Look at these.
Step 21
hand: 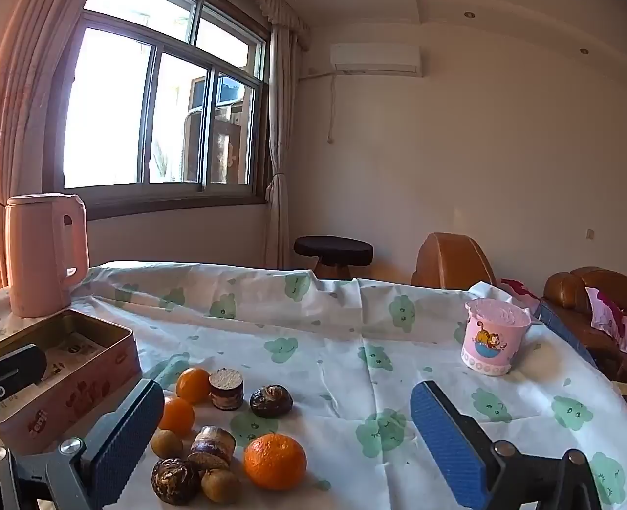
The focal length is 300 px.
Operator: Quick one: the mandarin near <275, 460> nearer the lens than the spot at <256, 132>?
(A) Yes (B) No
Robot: (A)
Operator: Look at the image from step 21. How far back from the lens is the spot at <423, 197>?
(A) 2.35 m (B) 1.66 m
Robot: (A)
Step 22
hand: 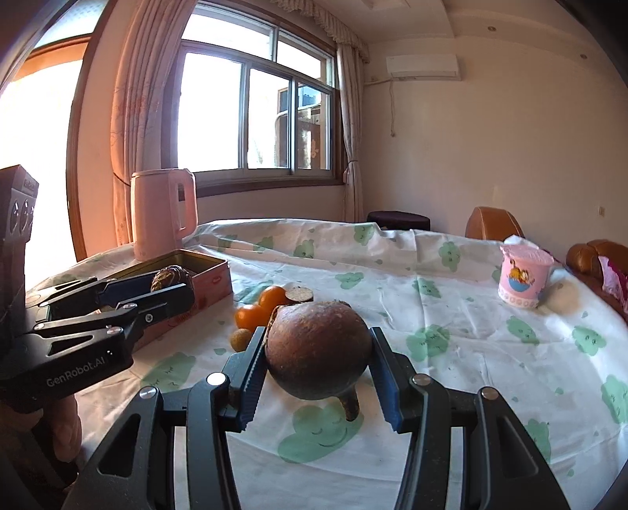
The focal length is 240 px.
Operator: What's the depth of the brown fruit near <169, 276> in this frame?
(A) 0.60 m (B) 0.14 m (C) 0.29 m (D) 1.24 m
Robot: (B)
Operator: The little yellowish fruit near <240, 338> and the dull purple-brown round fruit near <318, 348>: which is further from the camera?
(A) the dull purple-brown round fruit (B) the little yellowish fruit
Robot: (B)
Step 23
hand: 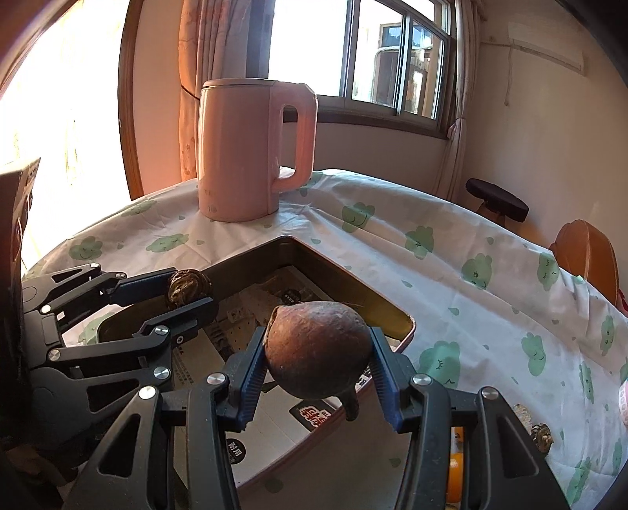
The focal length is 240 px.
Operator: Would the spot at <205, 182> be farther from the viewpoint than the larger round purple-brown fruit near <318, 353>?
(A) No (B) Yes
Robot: (B)
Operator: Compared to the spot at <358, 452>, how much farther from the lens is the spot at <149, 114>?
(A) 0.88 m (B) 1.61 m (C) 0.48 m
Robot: (C)
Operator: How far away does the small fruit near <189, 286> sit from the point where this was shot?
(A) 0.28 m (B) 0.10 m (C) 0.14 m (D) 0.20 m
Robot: (C)
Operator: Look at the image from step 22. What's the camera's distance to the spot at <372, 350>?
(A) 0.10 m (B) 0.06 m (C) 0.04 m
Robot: (A)
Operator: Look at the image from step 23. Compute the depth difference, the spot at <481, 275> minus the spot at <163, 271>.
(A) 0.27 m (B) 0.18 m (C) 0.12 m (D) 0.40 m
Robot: (C)
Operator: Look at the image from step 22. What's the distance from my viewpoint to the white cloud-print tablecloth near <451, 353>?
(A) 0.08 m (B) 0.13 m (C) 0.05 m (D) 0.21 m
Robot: (D)
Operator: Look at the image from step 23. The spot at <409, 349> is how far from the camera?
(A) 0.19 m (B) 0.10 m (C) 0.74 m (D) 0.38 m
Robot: (A)
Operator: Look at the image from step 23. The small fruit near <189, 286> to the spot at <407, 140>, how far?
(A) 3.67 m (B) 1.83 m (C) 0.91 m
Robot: (B)
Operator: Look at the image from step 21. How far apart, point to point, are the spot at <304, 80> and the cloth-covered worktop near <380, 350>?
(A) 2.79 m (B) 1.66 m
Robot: (A)
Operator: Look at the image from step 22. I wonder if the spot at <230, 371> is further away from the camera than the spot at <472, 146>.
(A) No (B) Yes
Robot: (A)
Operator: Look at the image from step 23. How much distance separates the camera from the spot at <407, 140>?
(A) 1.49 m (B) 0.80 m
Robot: (A)
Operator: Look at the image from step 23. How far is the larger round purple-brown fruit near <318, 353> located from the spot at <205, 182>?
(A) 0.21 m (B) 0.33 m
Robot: (B)
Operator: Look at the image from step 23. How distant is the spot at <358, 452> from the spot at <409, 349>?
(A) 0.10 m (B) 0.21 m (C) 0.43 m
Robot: (A)
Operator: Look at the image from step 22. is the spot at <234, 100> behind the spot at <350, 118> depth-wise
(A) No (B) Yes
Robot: (A)
